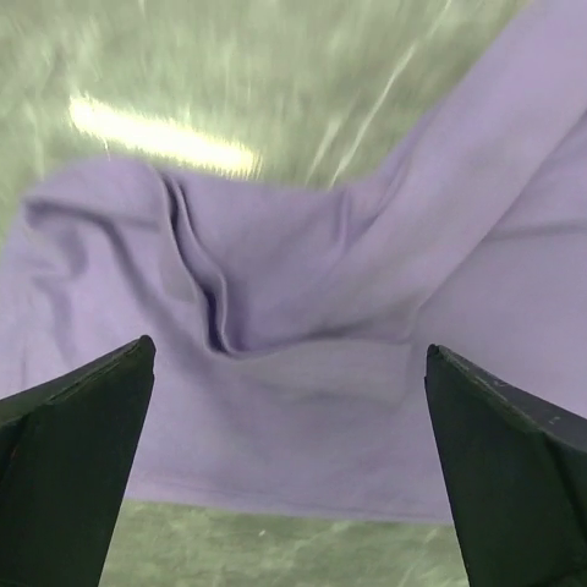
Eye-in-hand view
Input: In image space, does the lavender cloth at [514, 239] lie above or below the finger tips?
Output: Above.
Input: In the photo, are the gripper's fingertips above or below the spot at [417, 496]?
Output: Above.
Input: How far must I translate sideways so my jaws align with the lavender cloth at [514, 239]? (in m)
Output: Right: 0.111 m.
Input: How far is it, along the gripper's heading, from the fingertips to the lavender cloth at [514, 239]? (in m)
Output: 0.099 m.
